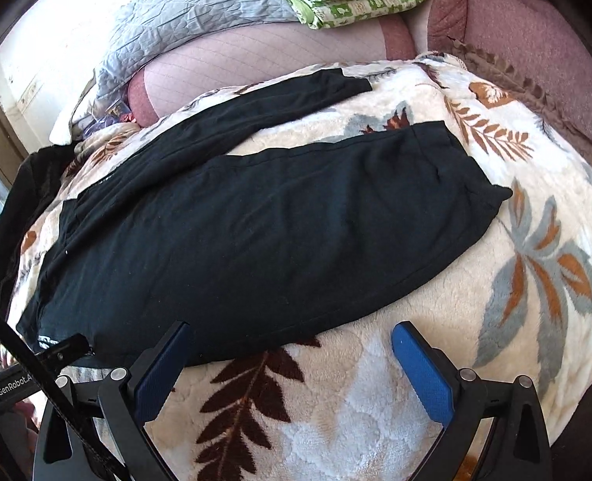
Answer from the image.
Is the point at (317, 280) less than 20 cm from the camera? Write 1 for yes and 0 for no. 1
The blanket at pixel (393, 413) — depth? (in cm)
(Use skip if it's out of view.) About 8.0 cm.
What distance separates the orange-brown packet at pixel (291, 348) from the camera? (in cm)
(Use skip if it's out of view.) skip
